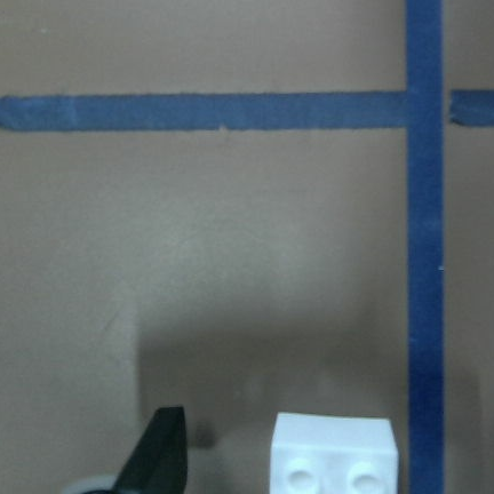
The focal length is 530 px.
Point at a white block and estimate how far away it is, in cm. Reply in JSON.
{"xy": [323, 454], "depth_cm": 13.9}
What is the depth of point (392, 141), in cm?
15.6
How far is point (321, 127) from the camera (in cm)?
15.7
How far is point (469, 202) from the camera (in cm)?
15.7
